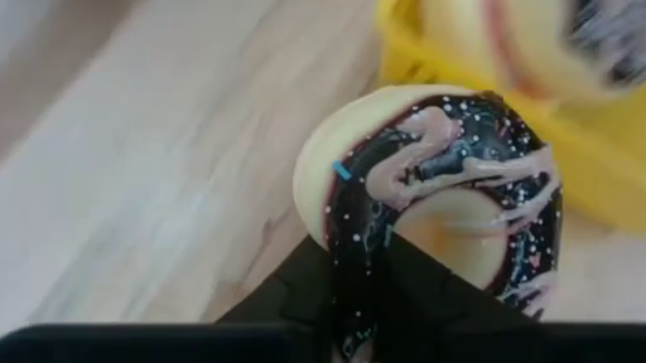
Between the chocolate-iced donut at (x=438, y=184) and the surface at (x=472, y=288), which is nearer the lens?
The surface at (x=472, y=288).
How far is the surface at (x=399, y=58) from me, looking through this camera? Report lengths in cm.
Around 13cm.
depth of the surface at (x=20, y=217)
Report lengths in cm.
Around 14cm.
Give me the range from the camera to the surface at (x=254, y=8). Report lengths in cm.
Around 17cm.
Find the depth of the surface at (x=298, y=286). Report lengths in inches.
Around 3in.
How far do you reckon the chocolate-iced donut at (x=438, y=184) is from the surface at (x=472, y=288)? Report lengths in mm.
Around 27mm.
